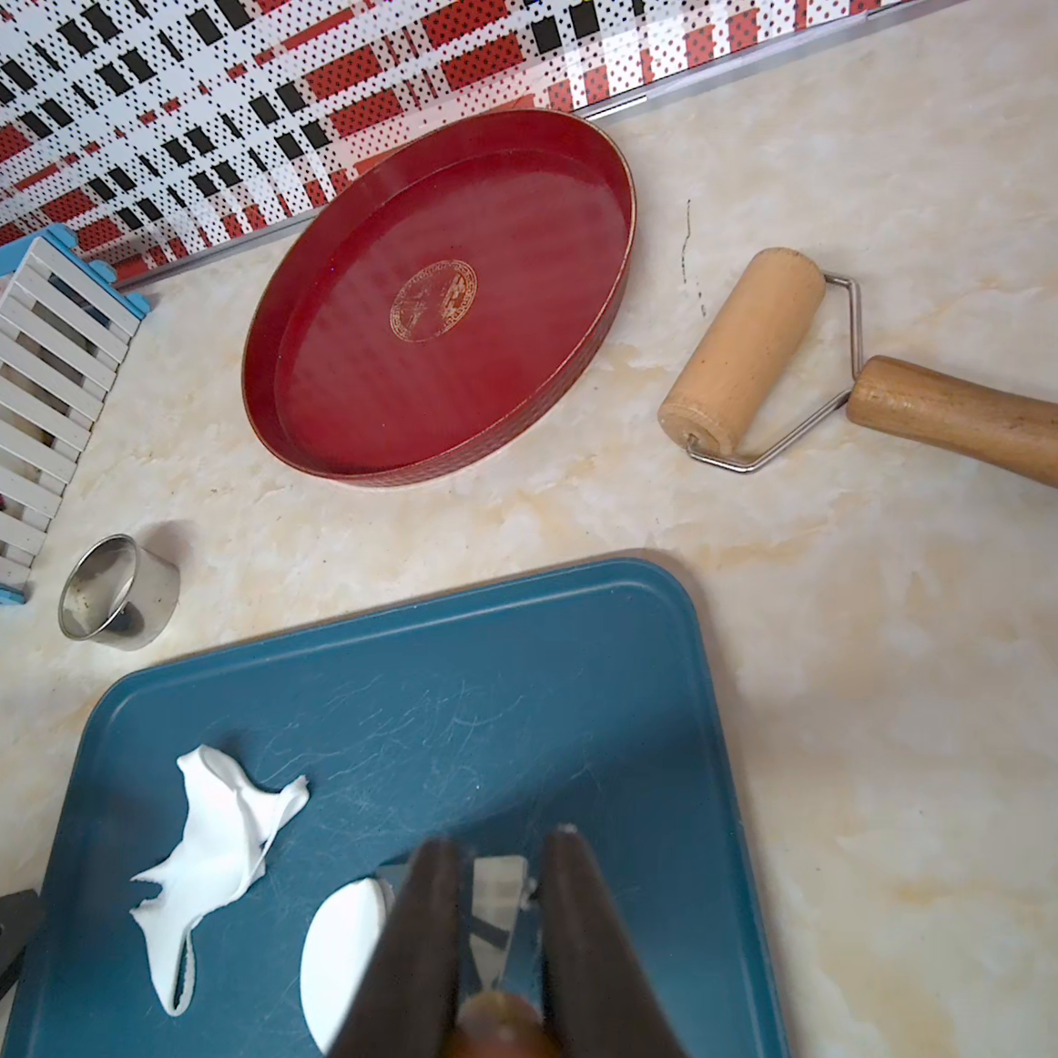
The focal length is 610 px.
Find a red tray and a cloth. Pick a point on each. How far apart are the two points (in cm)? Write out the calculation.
Red tray: at (442, 298), depth ≈ 44.0 cm
Cloth: at (210, 870), depth ≈ 31.4 cm
Difference in the image plane ≈ 33.8 cm
Depth difference = 44.0 − 31.4 = 12.6 cm
Total distance = √(difference in the image plane² + depth difference²) = √(33.8² + 12.6²) = 36.1 cm
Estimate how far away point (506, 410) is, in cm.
37.3
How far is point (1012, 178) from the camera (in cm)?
30.6
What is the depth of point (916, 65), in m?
0.360
